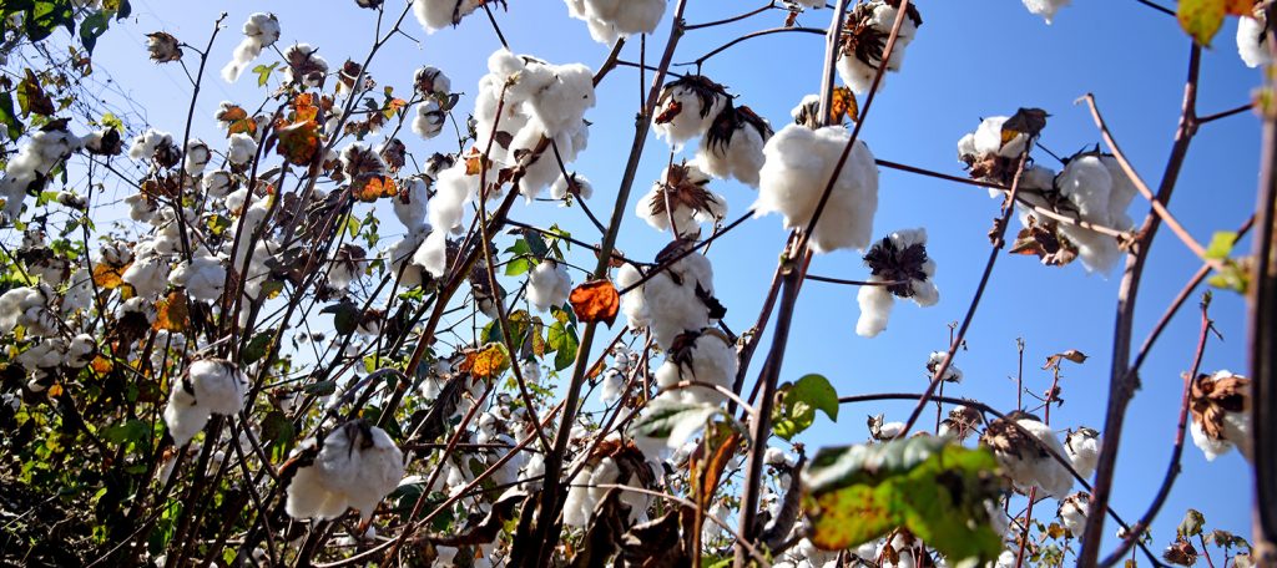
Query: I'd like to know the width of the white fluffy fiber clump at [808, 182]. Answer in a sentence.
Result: My estimate is 7.1 centimeters.
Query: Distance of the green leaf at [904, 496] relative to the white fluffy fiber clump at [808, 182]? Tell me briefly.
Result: About 25.1 centimeters.
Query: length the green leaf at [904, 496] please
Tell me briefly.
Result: close to 8.0 centimeters
